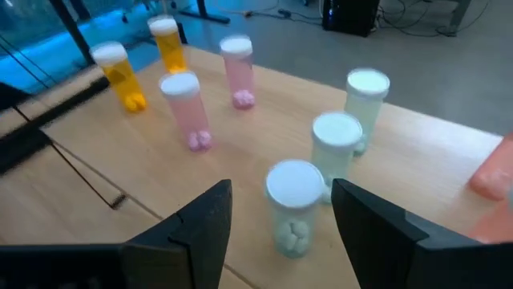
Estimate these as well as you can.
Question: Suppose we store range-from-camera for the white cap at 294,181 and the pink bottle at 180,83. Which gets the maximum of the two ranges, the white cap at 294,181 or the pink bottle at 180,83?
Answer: the pink bottle

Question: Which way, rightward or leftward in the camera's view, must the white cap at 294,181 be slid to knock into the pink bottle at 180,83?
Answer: leftward

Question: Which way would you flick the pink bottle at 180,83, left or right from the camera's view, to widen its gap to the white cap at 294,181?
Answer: left

